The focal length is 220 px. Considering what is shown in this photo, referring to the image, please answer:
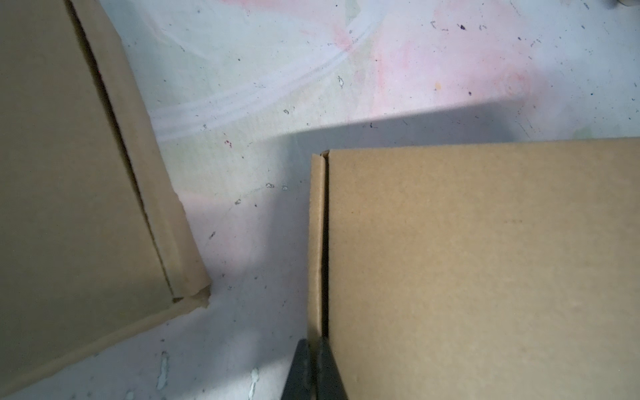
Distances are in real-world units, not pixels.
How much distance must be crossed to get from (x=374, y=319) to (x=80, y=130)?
0.13m

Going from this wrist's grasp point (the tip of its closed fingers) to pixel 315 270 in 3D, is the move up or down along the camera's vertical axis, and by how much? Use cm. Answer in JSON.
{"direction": "up", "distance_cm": 2.9}

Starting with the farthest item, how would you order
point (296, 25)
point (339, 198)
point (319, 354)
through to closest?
point (296, 25) > point (339, 198) > point (319, 354)

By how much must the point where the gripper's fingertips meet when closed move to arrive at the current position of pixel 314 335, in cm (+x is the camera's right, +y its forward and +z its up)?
(0.2, 0.0, 0.5)

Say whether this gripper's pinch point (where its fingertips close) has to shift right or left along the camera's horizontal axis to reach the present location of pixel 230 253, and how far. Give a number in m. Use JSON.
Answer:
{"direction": "left", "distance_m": 0.046}

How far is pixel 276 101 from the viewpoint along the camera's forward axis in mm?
149

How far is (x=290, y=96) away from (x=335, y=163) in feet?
0.25

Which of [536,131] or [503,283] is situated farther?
[536,131]

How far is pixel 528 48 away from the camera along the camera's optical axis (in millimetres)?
221

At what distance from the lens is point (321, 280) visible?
0.326 ft

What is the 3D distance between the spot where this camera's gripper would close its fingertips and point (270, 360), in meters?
0.04

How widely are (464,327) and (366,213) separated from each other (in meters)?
0.06

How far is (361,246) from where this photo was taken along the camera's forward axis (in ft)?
0.33

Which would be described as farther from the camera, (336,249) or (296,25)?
(296,25)

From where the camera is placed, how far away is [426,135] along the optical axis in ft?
0.58

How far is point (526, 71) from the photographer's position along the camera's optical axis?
0.21m

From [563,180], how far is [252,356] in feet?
0.57

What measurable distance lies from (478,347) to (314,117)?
146 mm

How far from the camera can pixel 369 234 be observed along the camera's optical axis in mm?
100

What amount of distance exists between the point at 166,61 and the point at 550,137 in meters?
0.32

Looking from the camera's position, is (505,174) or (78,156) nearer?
(78,156)

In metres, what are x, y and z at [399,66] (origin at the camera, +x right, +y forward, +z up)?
(0.070, 0.179, 0.114)

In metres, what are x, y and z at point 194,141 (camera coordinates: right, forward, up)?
(-0.070, 0.133, 0.043)

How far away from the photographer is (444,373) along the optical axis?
0.298 ft

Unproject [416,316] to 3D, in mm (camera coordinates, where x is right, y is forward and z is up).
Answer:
(44, 94, -39)

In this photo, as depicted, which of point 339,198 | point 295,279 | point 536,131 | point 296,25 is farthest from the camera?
point 536,131

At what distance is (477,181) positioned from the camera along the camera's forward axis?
0.339ft
